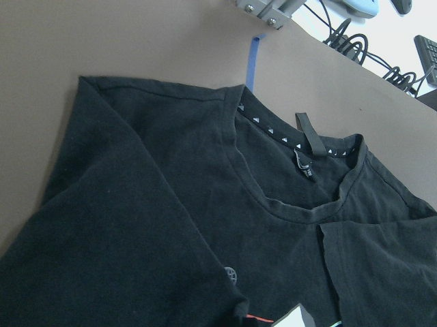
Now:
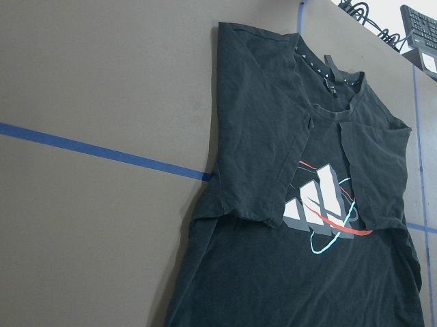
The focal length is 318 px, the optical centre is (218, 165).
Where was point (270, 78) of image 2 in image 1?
[184, 165]
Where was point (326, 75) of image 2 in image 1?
[297, 146]
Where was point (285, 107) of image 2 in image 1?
[211, 214]
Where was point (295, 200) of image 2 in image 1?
out of view
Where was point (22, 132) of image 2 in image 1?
out of view
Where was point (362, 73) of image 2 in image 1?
[360, 136]
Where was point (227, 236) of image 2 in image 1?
out of view
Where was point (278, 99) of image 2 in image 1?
[198, 202]
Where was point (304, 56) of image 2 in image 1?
[256, 119]
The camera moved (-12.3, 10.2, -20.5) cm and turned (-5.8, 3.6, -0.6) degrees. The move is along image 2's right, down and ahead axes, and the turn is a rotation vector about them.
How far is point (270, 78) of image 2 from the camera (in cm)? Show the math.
Same point in image 1: (184, 165)
Lens distortion: small
Corrected for the turn = (184, 165) rotated by (5.8, -3.6, 0.6) degrees = (164, 132)
Parallax in x = 164 - 270 = -106 px
Pixels from centre = 164 - 218 = -54 px
Depth = (focal length × move right - pixels from centre × move ahead) / parallax = (318 × (-12.3) - (-54) × (-20.5)) / (-106) = (-3911.4 - 1107) / (-106) = -5018.4 / (-106) = 47.3 cm
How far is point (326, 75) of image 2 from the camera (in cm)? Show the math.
Same point in image 1: (297, 146)
Lens distortion: small
Corrected for the turn = (297, 146) rotated by (5.8, -3.6, 0.6) degrees = (277, 115)
Parallax in x = 277 - 326 = -49 px
Pixels from centre = 277 - 218 = 59 px
Depth = (focal length × move right - pixels from centre × move ahead) / parallax = (318 × (-12.3) - 59 × (-20.5)) / (-49) = (-3911.4 - (-1209.5)) / (-49) = -2701.9 / (-49) = 55.1 cm
